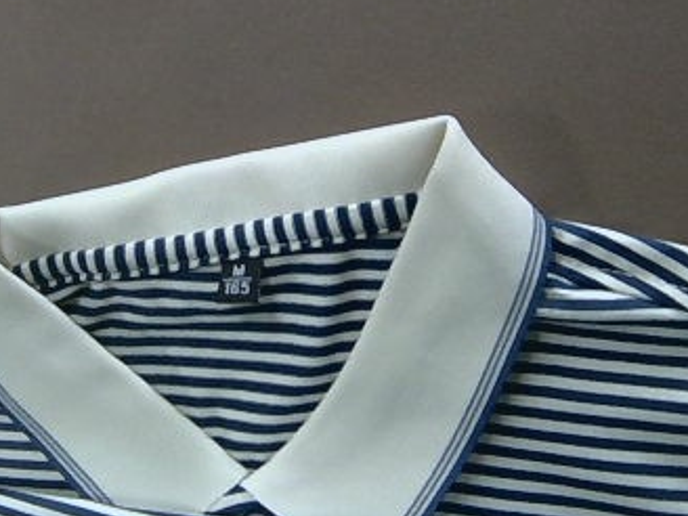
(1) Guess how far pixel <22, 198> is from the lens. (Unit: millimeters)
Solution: 321 mm
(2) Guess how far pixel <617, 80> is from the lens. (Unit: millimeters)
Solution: 269 mm
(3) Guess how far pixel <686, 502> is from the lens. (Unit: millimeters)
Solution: 268 mm
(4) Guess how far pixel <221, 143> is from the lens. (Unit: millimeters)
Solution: 302 mm
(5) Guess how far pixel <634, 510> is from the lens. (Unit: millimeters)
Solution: 272 mm
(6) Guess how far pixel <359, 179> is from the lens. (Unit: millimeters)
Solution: 280 mm
